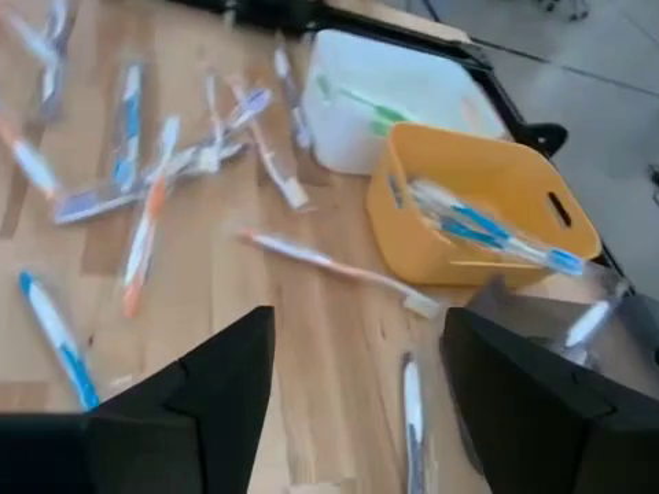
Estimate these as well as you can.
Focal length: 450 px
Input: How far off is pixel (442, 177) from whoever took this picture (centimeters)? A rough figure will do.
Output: 48 cm from the camera.
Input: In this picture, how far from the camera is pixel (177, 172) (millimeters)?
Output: Roughly 366 mm.
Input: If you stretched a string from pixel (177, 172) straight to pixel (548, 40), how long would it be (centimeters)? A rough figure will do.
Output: I'd say 451 cm.
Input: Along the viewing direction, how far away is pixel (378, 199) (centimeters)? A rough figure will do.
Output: Roughly 41 cm.
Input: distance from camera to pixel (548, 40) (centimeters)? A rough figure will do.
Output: It's roughly 397 cm from the lens.
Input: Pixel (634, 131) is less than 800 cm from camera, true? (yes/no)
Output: Yes.
